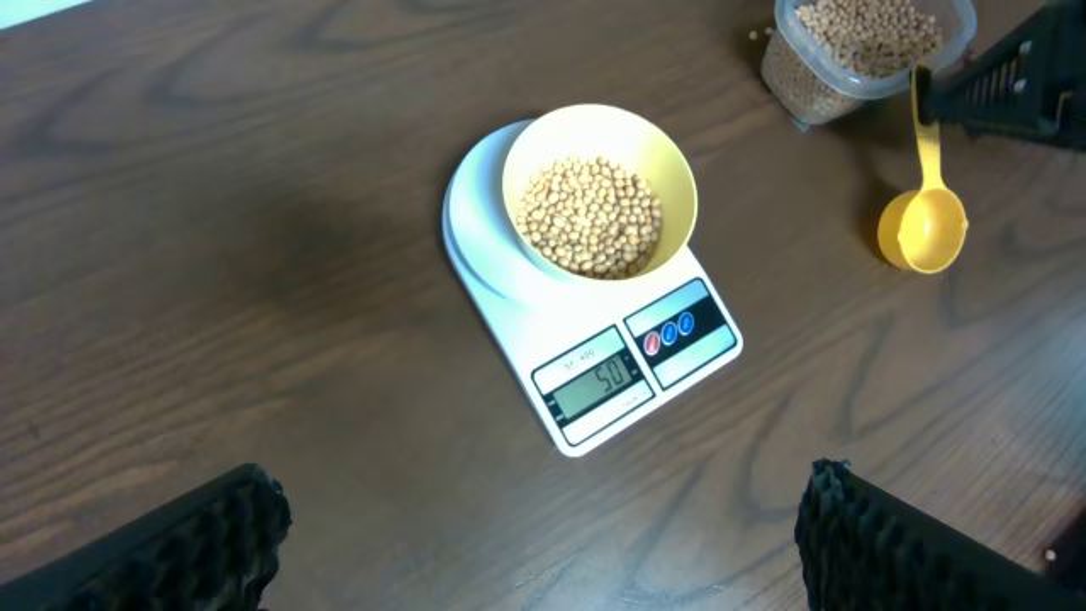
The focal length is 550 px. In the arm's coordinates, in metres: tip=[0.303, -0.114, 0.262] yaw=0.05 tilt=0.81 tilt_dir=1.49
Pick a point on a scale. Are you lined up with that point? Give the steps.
Scale: at (613, 347)
Spot straight below the gripper: (488, 501)
Error right in the picture ≈ 0.078 m
Error up in the picture ≈ 0.098 m
Picture right, in the arm's axes = (cos(yaw), sin(yaw)) = (cos(0.05), sin(0.05)) = (0.999, 0.050)
Picture up, in the arm's axes = (-sin(yaw), cos(yaw)) = (-0.050, 0.999)
Move = error right · picture right + error up · picture up = 0.078 · (0.999, 0.050) + 0.098 · (-0.050, 0.999) = (0.073, 0.102) m
New position = tip + move = (0.303, -0.114) + (0.073, 0.102) = (0.376, -0.012) m
Distance to move = √(0.073² + 0.102²) = 0.125 m
Lined up (within 0.02 m)? 0.125 ≥ 0.02, so no
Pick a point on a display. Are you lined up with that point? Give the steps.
Display: at (604, 379)
Spot straight below the gripper: (488, 501)
Error right in the picture ≈ 0.073 m
Error up in the picture ≈ 0.077 m
Picture right, in the arm's axes = (cos(yaw), sin(yaw)) = (cos(0.05), sin(0.05)) = (0.999, 0.050)
Picture up, in the arm's axes = (-sin(yaw), cos(yaw)) = (-0.050, 0.999)
Move = error right · picture right + error up · picture up = 0.073 · (0.999, 0.050) + 0.077 · (-0.050, 0.999) = (0.069, 0.081) m
New position = tip + move = (0.303, -0.114) + (0.069, 0.081) = (0.372, -0.033) m
Distance to move = √(0.069² + 0.081²) = 0.106 m
Lined up (within 0.02 m)? 0.106 ≥ 0.02, so no
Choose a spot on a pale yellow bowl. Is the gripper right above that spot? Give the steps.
Pale yellow bowl: at (589, 129)
Spot straight below the gripper: (488, 501)
Error right in the picture ≈ 0.054 m
Error up in the picture ≈ 0.230 m
Picture right, in the arm's axes = (cos(yaw), sin(yaw)) = (cos(0.05), sin(0.05)) = (0.999, 0.050)
Picture up, in the arm's axes = (-sin(yaw), cos(yaw)) = (-0.050, 0.999)
Move = error right · picture right + error up · picture up = 0.054 · (0.999, 0.050) + 0.230 · (-0.050, 0.999) = (0.042, 0.232) m
New position = tip + move = (0.303, -0.114) + (0.042, 0.232) = (0.345, 0.118) m
Distance to move = √(0.042² + 0.232²) = 0.236 m
Lined up (within 0.02 m)? 0.236 ≥ 0.02, so no
